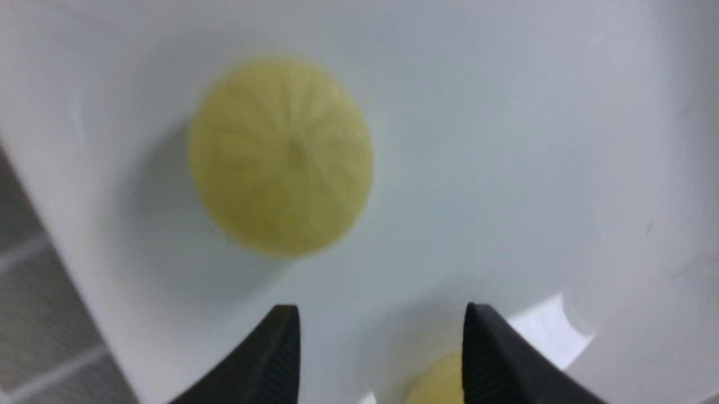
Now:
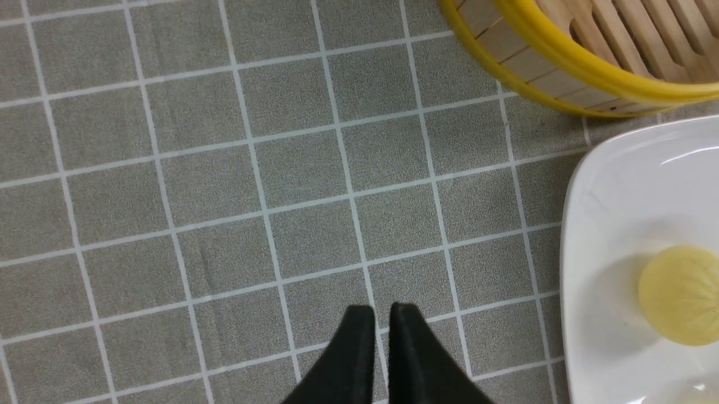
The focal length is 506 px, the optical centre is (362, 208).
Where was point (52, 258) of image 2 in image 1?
out of view
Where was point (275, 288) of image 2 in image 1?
out of view
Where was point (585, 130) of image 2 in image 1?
out of view
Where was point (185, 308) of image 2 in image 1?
out of view
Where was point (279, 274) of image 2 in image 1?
out of view
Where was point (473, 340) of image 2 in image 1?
out of view
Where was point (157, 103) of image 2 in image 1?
out of view
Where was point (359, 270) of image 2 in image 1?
out of view
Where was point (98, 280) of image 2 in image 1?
out of view
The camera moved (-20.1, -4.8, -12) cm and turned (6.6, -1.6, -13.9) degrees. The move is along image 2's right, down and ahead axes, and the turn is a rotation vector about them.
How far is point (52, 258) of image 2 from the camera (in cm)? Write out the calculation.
Same point in image 1: out of view, so can't triangulate
Depth ~ 26.5 cm
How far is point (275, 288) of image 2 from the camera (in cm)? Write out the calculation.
Same point in image 1: out of view, so can't triangulate
Depth ~ 28.1 cm
